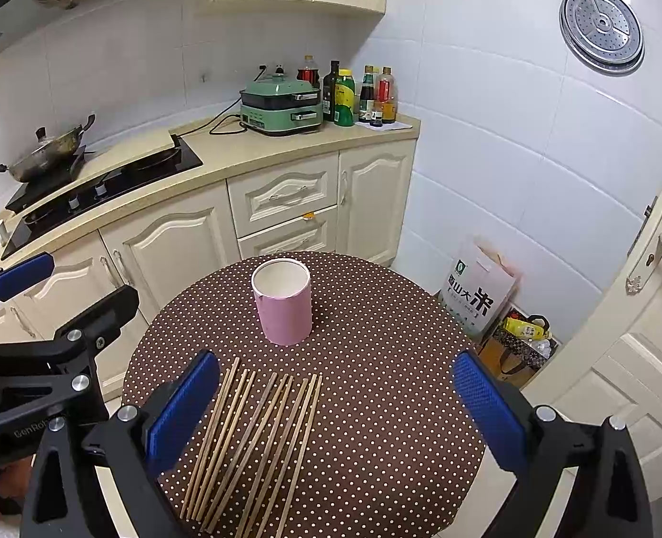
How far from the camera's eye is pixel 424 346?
45.9 centimetres

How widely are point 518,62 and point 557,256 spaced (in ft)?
2.240

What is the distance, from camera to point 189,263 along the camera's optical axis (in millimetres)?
852

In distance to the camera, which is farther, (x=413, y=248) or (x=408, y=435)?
(x=413, y=248)

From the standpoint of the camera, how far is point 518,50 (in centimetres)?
60.4

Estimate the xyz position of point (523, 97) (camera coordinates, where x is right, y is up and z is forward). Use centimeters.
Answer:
(62.7, 56.2, 68.5)

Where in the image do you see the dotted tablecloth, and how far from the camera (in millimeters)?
[384, 365], 435 millimeters

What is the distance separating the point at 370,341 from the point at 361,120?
1005 millimetres

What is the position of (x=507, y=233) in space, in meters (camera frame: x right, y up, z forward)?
(0.666, 0.133, 0.962)

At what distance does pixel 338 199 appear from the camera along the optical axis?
1.095 metres

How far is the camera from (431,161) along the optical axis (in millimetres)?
1125

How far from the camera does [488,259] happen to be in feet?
2.982

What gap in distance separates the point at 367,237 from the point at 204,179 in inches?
31.85

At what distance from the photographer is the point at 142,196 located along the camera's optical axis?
0.641m

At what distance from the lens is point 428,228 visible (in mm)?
1299

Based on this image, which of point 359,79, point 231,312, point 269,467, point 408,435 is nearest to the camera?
point 269,467

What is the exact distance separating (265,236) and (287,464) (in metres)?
0.788
